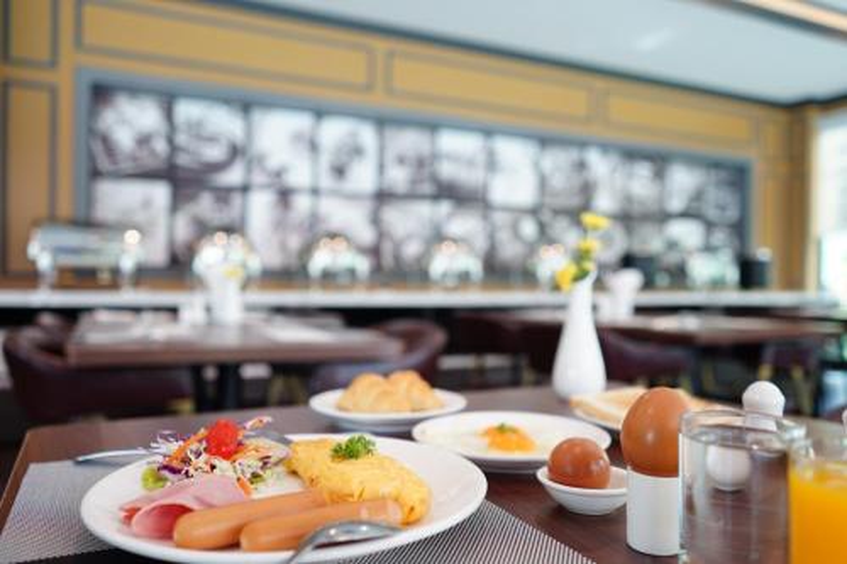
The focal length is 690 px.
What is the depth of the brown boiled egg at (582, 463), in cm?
74.9
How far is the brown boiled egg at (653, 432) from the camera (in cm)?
63.3
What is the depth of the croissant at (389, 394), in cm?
114.5
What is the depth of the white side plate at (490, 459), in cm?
101.1
